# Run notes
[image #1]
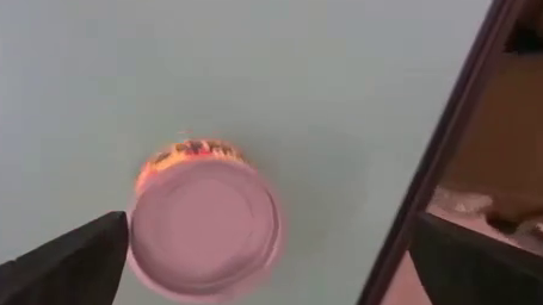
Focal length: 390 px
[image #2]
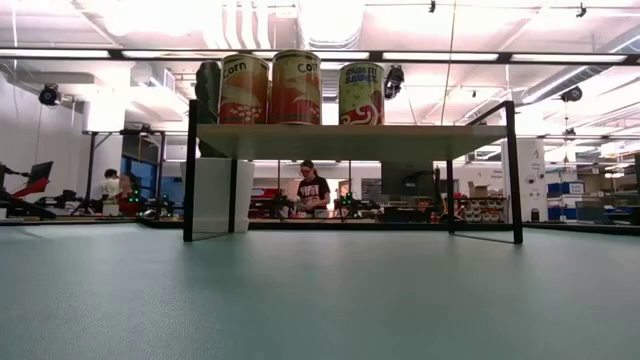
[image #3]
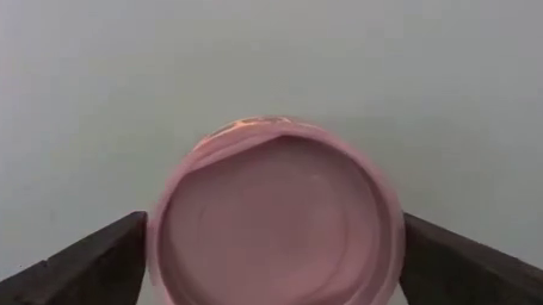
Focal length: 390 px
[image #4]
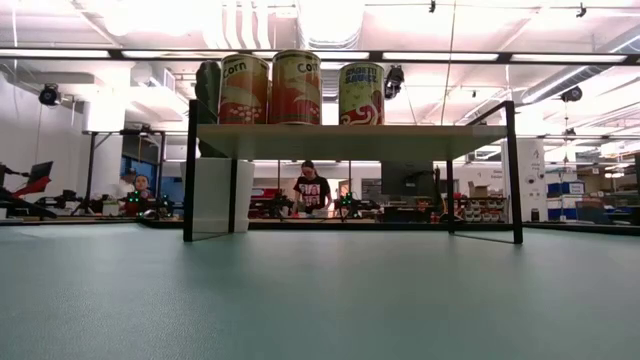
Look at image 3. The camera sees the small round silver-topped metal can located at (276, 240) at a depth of 11.5 cm.
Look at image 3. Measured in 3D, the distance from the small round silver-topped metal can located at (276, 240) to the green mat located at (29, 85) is 9.0 cm.
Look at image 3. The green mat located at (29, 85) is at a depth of 11.3 cm.
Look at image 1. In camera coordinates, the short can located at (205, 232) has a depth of 15.4 cm.
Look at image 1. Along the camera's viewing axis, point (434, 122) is 20.8 cm out.
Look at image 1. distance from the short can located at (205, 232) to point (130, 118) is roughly 5.9 cm
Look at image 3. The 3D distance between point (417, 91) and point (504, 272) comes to 7.3 cm.
